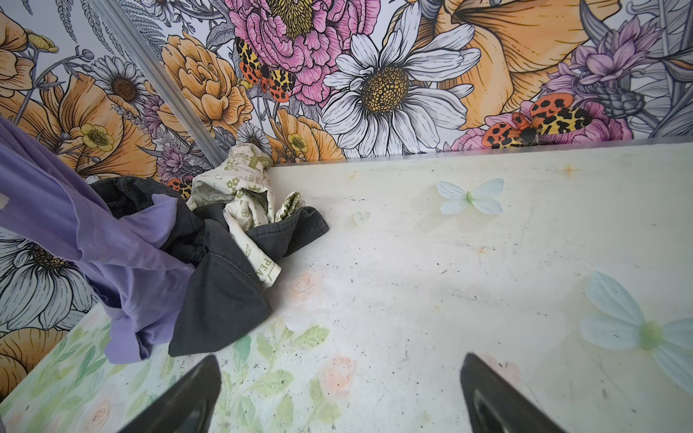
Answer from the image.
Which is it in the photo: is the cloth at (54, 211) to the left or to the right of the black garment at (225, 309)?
left
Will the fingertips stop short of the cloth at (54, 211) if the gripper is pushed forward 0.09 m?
yes
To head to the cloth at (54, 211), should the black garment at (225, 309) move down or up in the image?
up
